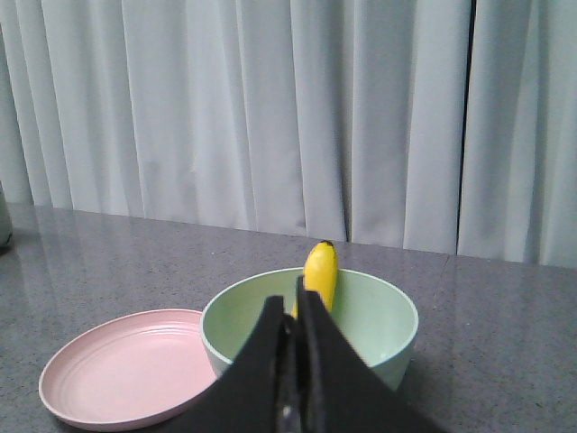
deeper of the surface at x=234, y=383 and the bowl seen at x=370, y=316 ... the bowl seen at x=370, y=316
